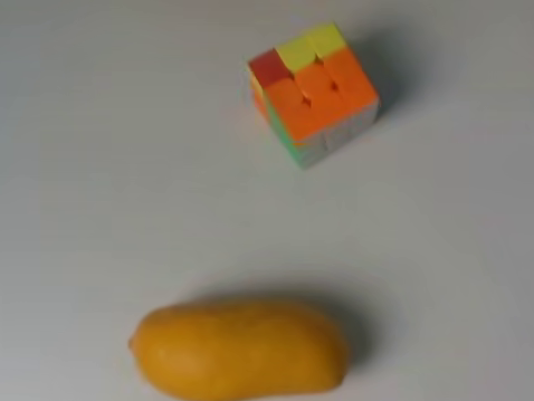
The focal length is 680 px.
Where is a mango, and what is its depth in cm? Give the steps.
Position in the image: (218, 352)
Opposite edges: (135, 359), (346, 341)
Span in pixels = √((346 - 135)² + (359 - 341)²) = 212 px
True span ≈ 11.9 cm
Depth = focal length · true span / span in pixels = 680 · 11.9 / 212 = 38.2 cm
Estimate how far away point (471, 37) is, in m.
0.45
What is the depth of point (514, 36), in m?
0.45
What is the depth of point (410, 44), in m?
0.45
